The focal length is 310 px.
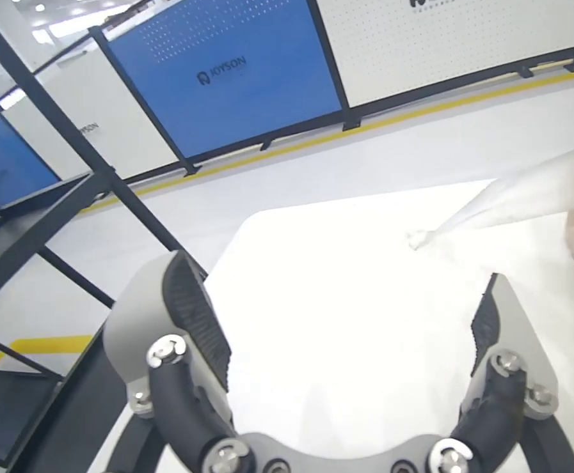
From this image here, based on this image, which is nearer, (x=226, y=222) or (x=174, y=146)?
(x=226, y=222)

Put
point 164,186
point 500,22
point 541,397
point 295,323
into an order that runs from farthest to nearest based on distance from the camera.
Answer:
point 164,186
point 500,22
point 295,323
point 541,397

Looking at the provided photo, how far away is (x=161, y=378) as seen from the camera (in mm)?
76

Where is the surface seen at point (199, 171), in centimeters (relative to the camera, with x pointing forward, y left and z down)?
(270.2, 70.8, -53.3)

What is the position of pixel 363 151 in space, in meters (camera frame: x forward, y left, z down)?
(1.876, -0.468, -0.529)

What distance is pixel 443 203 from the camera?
1.136 feet

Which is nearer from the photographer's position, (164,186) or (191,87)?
(191,87)

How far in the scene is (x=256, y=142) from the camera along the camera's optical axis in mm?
2443

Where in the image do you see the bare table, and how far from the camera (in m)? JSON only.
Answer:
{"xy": [338, 229], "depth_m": 0.400}

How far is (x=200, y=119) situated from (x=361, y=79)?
3.816 ft

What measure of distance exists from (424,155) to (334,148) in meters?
0.652

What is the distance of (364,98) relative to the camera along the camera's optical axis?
6.863 ft

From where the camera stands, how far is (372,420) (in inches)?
8.30

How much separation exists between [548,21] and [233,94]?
1.990 m

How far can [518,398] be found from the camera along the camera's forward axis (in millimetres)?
64

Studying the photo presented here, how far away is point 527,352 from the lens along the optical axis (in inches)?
2.97

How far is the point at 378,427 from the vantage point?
0.206m

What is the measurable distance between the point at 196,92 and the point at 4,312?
6.164ft
